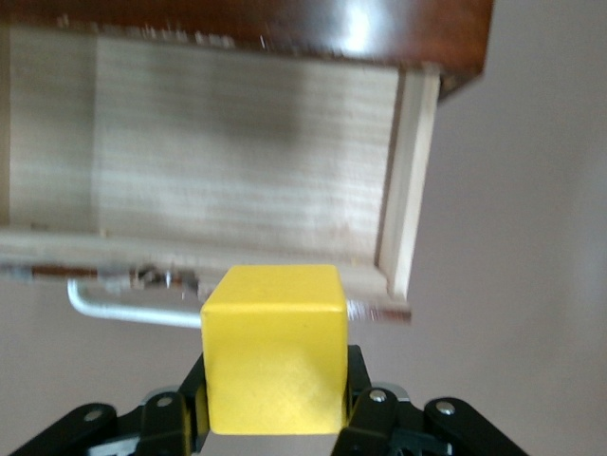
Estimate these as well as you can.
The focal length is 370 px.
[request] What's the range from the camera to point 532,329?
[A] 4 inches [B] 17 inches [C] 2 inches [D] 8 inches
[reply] B
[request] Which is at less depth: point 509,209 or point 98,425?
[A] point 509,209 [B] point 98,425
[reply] B
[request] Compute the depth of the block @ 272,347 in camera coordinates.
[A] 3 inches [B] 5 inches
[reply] B
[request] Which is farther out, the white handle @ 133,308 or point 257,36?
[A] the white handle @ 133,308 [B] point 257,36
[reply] A
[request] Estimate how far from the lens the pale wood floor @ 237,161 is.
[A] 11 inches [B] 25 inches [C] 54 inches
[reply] A
